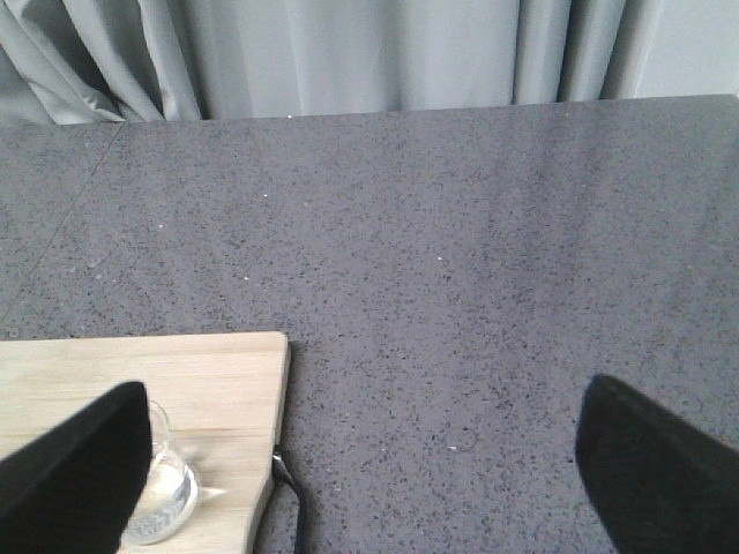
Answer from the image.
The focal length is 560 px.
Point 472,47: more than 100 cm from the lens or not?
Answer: no
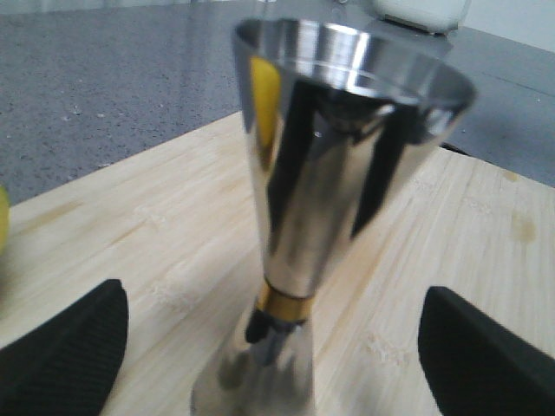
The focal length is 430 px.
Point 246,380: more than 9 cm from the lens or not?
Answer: yes
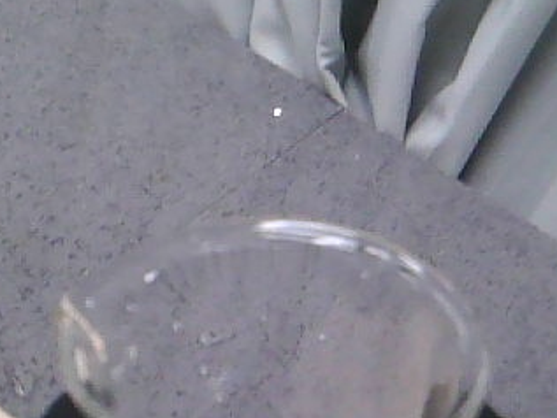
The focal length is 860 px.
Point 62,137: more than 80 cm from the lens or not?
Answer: no
